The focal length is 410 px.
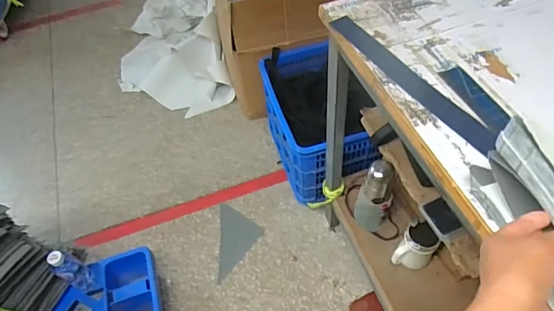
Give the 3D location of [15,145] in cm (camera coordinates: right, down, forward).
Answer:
(-97.6, -3.6, 152.3)

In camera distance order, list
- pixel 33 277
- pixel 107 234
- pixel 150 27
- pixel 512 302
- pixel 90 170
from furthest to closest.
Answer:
pixel 150 27 → pixel 90 170 → pixel 107 234 → pixel 33 277 → pixel 512 302

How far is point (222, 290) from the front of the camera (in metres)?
1.193

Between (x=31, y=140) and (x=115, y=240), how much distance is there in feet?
1.903

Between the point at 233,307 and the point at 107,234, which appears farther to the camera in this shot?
the point at 107,234

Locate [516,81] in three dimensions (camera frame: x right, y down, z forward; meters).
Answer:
(0.343, -0.106, 0.587)

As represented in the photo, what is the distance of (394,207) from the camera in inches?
43.55

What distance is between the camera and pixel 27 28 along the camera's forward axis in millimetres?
1981

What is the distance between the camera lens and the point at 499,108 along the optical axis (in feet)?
1.846

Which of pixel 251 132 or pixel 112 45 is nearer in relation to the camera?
pixel 251 132

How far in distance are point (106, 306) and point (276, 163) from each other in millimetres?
680

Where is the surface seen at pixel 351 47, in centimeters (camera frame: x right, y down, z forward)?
(12.2, -17.6, 66.4)

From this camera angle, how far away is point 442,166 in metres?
0.512

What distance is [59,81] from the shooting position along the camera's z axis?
1.772 metres

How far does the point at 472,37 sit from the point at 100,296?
1051 mm

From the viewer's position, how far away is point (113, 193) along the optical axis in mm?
1425

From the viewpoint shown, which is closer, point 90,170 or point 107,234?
point 107,234

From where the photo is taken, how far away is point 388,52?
0.643 meters

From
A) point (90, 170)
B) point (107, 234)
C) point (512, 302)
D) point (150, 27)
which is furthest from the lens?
point (150, 27)

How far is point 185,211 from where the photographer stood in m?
1.351

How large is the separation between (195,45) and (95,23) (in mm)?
710

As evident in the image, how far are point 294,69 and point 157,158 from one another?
1.949 feet

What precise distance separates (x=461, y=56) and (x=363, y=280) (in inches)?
29.00
